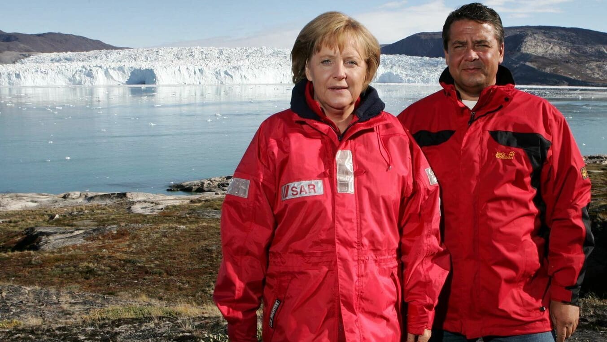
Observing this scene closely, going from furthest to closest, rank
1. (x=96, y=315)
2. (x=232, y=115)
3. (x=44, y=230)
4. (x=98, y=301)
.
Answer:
(x=232, y=115)
(x=44, y=230)
(x=98, y=301)
(x=96, y=315)

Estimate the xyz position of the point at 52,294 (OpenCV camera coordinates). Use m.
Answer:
(-3.69, 1.81, 7.68)

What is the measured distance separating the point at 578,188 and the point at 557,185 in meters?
0.08

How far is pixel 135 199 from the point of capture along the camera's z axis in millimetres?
18297

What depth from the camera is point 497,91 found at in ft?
7.42

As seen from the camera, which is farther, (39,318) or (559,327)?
(39,318)

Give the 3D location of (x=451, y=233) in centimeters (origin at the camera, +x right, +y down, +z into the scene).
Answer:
(63, 27, 224)

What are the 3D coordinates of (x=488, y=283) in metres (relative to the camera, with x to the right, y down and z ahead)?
(0.78, 0.47, 2.19)

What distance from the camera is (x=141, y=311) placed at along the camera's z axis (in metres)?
5.60

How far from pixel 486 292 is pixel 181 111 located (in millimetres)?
42680

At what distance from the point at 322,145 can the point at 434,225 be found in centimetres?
54

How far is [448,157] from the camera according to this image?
2291 mm

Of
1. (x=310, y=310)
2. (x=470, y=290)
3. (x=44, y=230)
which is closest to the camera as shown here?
(x=310, y=310)

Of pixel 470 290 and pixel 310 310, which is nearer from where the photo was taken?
pixel 310 310

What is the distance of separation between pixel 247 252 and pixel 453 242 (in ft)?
2.95

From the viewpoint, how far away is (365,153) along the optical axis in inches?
77.5

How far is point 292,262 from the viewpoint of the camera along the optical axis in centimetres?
191

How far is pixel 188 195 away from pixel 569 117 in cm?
2770

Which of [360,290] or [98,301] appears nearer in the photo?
[360,290]

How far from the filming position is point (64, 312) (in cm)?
632

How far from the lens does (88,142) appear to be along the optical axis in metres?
28.0

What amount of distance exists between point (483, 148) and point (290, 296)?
1049 millimetres

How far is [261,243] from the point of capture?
1.93 m
